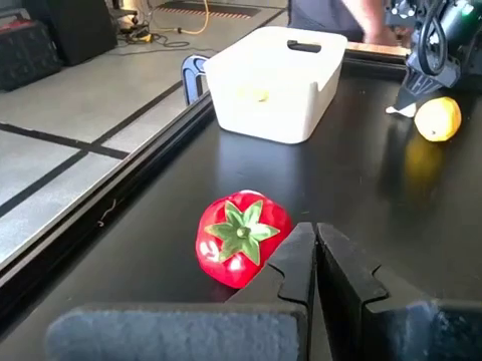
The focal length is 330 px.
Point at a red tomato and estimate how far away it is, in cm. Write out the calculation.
Pixel: (246, 222)
Endpoints: (207, 272), (266, 198)
Span in the image = √((266 - 207)² + (272 - 198)²) = 95 px
Real span ≈ 6.5 cm
Depth = focal length × real span / span in the image = 330 × 6.5 / 95 = 22.6 cm
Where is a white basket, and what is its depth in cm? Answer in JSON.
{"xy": [272, 81], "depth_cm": 35.4}
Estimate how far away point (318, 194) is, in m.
0.332
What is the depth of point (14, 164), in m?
1.782
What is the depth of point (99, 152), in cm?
188.7
